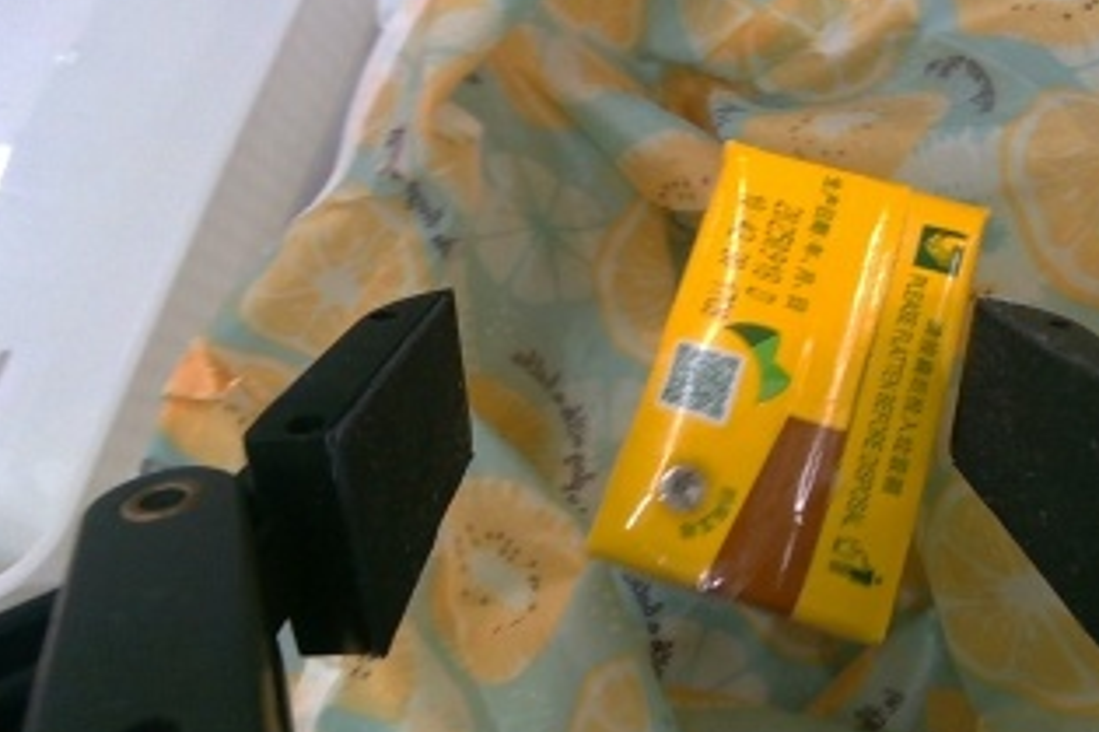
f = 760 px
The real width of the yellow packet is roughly 3.8 cm.
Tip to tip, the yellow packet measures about 6.2 cm.
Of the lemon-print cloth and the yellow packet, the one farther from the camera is the lemon-print cloth.
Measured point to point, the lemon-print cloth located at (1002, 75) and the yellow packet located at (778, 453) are 11.0 cm apart.
